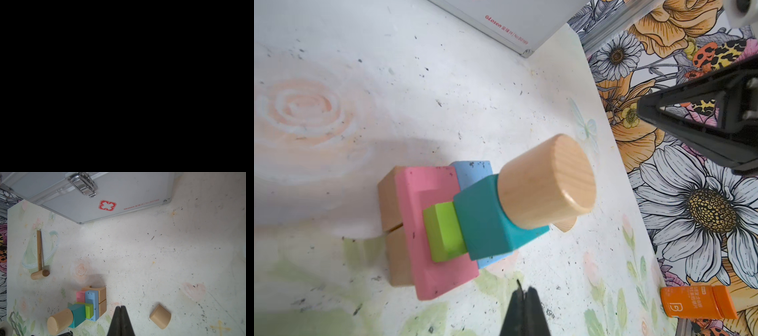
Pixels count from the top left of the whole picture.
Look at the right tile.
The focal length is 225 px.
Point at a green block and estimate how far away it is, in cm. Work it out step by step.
Location: (443, 232)
Edges: (427, 236), (460, 227)
Span in pixels = sqrt((460 - 427)^2 + (236 - 227)^2) = 34 px
Actual span: about 1.6 cm
Depth = focal length * actual span / span in pixels = 225 * 1.6 / 34 = 10.6 cm
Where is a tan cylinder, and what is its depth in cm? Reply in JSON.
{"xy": [546, 182], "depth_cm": 7.5}
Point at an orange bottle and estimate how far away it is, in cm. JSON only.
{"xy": [698, 301], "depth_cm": 41.4}
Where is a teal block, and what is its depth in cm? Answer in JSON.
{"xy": [490, 218], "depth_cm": 9.3}
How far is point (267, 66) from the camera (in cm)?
11.9
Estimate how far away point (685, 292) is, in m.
0.434
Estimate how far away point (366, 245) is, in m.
0.127
